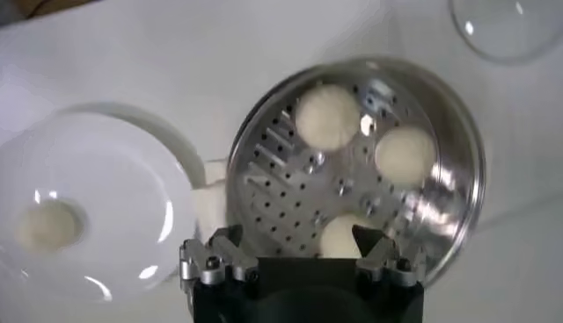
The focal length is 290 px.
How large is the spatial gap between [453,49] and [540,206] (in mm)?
414

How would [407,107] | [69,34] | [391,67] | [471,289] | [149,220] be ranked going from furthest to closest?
[471,289], [149,220], [69,34], [407,107], [391,67]

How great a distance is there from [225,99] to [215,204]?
221 mm

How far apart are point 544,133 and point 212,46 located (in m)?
0.678

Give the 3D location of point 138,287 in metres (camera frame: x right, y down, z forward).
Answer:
(-0.260, 0.222, 0.508)

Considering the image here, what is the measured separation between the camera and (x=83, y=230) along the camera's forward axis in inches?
18.85

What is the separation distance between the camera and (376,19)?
48.6cm

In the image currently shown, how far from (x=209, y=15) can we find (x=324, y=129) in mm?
276

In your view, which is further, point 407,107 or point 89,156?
point 89,156

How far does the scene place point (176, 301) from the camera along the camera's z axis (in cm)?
54.1

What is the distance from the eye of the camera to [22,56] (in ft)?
1.351

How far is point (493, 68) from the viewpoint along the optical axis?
54.0cm

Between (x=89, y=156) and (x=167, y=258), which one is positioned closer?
(x=89, y=156)

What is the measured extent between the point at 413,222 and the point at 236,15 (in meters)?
0.410

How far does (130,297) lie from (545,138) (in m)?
0.875

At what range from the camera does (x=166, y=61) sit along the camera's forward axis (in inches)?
17.56

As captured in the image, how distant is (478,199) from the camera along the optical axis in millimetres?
328

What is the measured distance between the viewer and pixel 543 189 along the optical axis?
62.7 centimetres

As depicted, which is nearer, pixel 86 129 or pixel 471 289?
pixel 86 129

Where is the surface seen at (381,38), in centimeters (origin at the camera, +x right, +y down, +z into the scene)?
(16.6, -21.5, 49.4)

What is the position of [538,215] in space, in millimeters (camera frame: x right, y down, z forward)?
(562, 117, 632)

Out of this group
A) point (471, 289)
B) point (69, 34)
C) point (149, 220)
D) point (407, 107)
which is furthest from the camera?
point (471, 289)

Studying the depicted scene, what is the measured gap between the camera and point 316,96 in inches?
12.79
